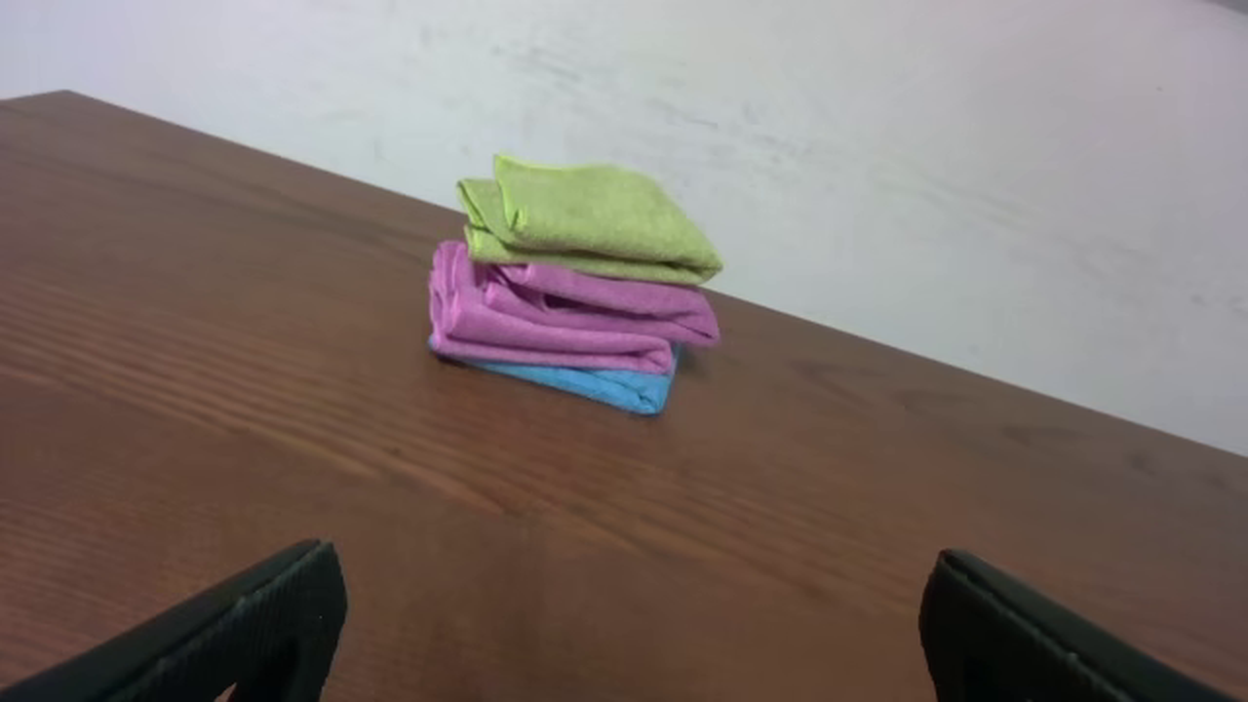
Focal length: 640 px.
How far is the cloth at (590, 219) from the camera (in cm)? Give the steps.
True size ≈ 14.9 cm
Edges: (466, 209), (697, 229)
Size in pixels = sqrt((697 - 466)^2 + (229 - 209)^2) = 232 px
Depth = focal length * true size / size in pixels = 640 * 14.9 / 232 = 41.1 cm
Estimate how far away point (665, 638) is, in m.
0.28
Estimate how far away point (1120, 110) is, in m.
0.55
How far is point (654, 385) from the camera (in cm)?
41.5
